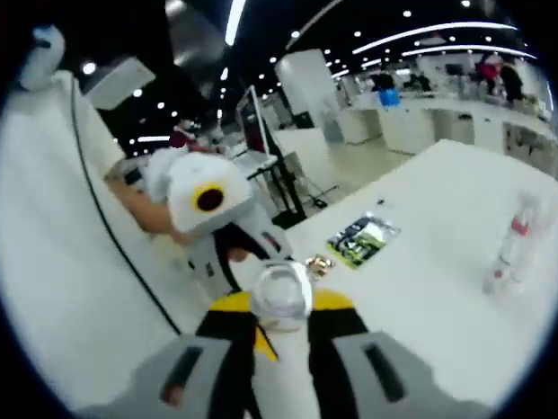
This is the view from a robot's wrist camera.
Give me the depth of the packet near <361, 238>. 15.8 in
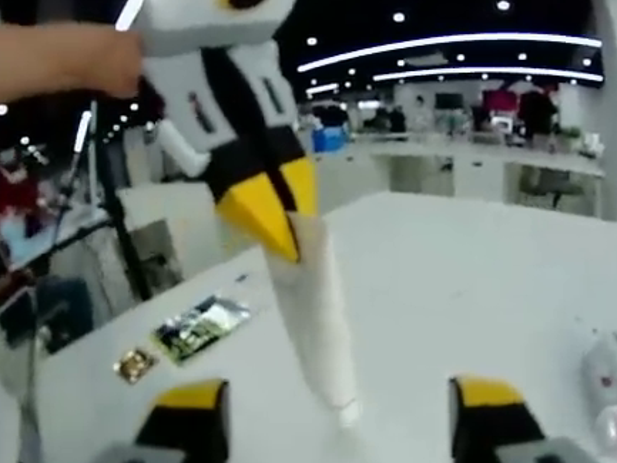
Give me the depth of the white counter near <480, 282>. 16.5 in
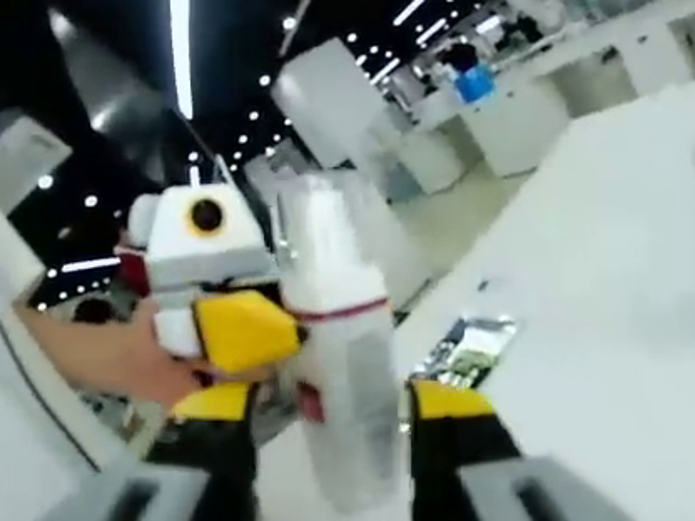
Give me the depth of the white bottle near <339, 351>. 3.7 in
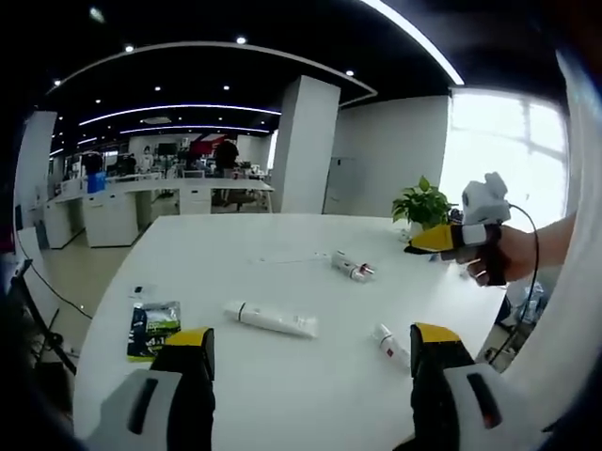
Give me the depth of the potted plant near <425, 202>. 34.7 in
